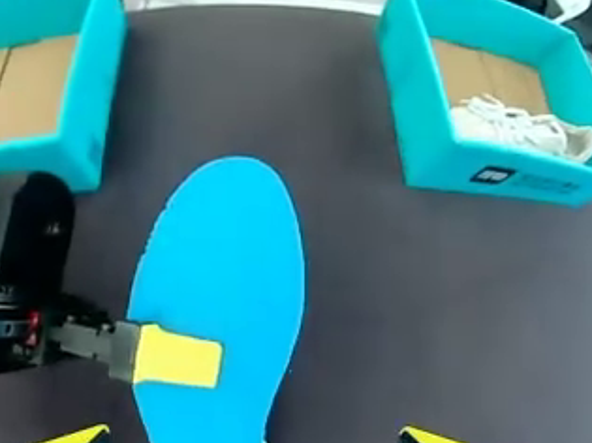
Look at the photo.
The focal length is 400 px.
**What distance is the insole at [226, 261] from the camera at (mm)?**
195

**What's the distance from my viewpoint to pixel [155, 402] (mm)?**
171

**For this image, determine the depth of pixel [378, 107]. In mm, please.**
569

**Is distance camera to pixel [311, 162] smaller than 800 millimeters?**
yes

